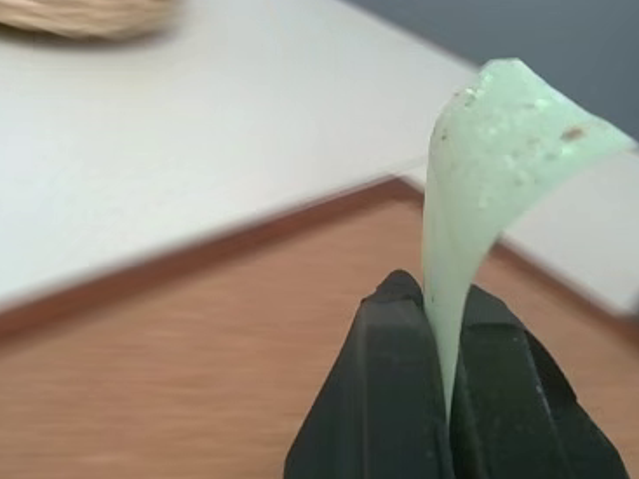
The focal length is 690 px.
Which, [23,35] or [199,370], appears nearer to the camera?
[199,370]

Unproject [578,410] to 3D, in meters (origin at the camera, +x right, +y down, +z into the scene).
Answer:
(0.026, 0.017, 0.068)

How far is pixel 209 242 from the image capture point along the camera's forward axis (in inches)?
11.60

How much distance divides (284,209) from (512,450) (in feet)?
0.945

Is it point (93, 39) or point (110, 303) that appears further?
point (93, 39)

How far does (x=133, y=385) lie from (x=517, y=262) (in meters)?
0.205

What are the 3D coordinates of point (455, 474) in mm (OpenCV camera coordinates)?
(13, 22, 62)

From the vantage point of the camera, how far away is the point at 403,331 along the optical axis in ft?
0.234

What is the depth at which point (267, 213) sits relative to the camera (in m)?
0.337

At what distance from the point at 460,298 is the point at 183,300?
0.666 feet

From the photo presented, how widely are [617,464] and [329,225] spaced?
0.275 metres

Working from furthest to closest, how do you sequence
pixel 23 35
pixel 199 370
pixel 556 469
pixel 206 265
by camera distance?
pixel 23 35 → pixel 206 265 → pixel 199 370 → pixel 556 469

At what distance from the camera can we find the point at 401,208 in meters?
0.367

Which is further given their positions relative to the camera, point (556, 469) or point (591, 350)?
point (591, 350)

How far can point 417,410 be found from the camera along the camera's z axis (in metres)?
0.062

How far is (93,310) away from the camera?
24.6 centimetres

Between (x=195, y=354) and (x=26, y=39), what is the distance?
289 mm

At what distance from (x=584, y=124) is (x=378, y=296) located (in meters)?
0.030

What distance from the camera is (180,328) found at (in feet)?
0.822

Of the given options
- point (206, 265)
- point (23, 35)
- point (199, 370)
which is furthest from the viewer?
point (23, 35)

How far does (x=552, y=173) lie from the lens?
0.229ft

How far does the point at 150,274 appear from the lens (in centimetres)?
26.9

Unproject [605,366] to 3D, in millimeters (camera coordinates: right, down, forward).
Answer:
(124, 56, 289)
